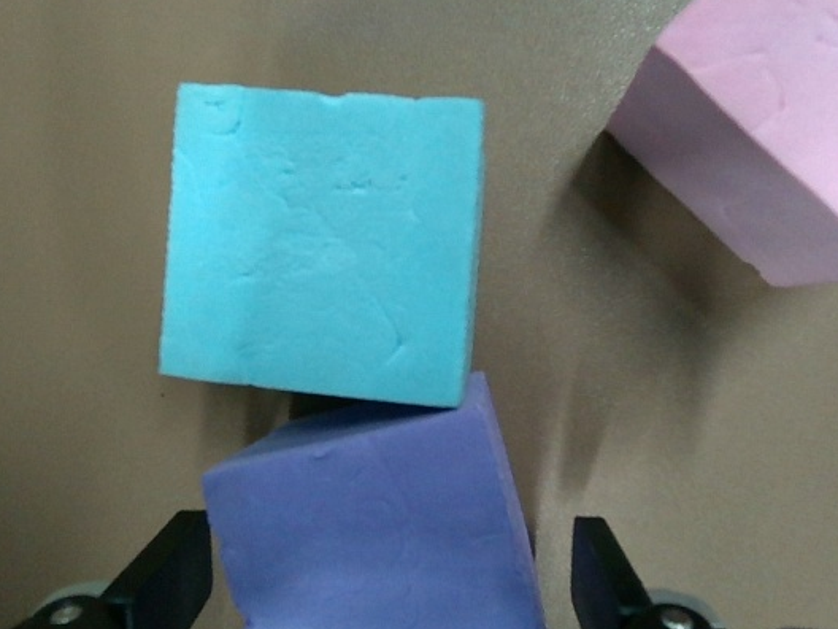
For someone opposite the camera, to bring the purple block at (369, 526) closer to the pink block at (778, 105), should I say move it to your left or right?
left
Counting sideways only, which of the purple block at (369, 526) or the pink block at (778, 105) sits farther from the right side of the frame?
the purple block
